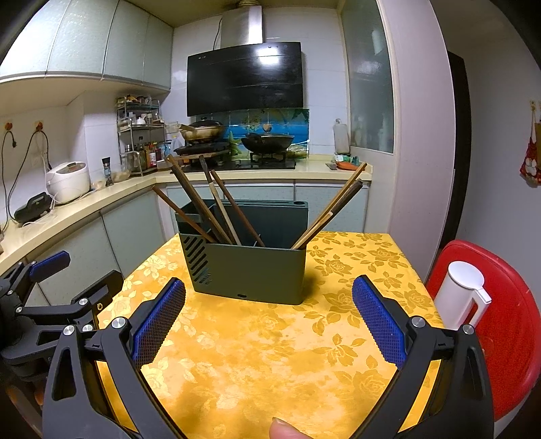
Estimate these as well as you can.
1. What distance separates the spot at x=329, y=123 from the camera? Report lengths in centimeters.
approx. 136.2 cm
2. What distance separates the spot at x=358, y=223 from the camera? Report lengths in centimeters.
approx. 104.4 cm
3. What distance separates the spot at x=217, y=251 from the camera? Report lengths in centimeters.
approx. 32.3 cm
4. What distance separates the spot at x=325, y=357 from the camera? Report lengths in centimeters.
approx. 23.7 cm
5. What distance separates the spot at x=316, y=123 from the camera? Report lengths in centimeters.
approx. 137.6 cm
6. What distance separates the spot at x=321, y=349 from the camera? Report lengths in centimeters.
approx. 25.1 cm
